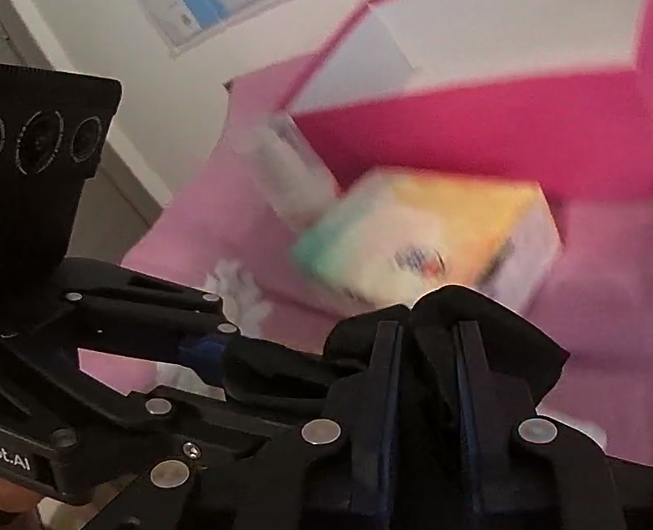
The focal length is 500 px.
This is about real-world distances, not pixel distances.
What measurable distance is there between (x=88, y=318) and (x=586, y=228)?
0.760ft

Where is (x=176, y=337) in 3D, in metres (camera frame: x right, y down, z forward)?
(-0.049, 0.024, 0.157)

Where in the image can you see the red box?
[504,62]

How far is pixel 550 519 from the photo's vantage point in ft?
0.20

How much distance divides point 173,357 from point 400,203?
140 millimetres

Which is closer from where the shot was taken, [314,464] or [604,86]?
[314,464]

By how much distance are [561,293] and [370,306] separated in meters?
0.09

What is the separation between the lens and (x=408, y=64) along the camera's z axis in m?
0.45

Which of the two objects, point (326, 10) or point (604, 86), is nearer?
point (604, 86)

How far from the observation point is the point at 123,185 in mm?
1497

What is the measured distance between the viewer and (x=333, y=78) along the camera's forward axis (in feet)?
1.29

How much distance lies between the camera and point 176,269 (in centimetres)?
47.6

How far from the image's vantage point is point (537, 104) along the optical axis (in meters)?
0.21

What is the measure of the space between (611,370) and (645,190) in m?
0.10

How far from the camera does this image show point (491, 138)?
9.52 inches

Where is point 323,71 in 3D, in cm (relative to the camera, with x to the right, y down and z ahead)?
(-0.6, -15.7, 38.7)

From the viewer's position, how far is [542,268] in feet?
0.75

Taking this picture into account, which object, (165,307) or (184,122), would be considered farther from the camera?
(184,122)
